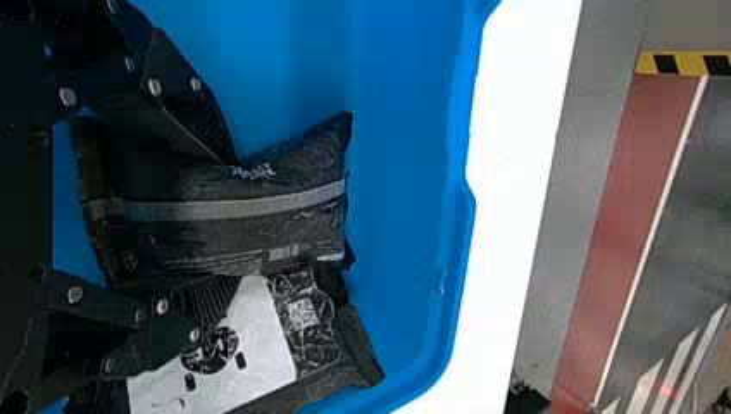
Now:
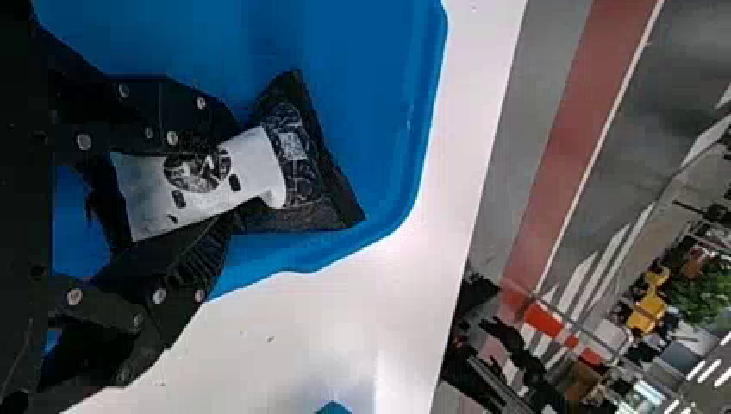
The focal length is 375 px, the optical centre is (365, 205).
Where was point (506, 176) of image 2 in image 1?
[549, 275]
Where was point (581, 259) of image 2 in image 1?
[645, 369]
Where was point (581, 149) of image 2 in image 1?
[630, 246]
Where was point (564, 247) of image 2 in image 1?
[622, 353]
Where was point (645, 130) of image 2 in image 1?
[701, 226]
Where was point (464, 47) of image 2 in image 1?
[498, 205]
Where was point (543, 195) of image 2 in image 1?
[593, 295]
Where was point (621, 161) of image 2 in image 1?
[678, 258]
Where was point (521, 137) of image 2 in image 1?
[563, 235]
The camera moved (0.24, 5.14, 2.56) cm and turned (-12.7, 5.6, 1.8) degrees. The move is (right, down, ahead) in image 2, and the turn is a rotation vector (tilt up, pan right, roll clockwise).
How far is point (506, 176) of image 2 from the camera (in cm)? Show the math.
In image 1: (549, 275)
Lens distortion: small
Corrected for the turn = (549, 275) rotated by (12.7, -5.6, -1.8) degrees = (504, 185)
Shift in y = 185 − 176 = 9 px, too small to triangulate
Depth ≈ 216.8 cm
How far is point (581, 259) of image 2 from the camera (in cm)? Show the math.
In image 1: (645, 369)
Lens distortion: small
Corrected for the turn = (645, 369) rotated by (12.7, -5.6, -1.8) degrees = (580, 263)
Shift in y = 263 − 259 = 4 px, too small to triangulate
Depth ≈ 441.4 cm
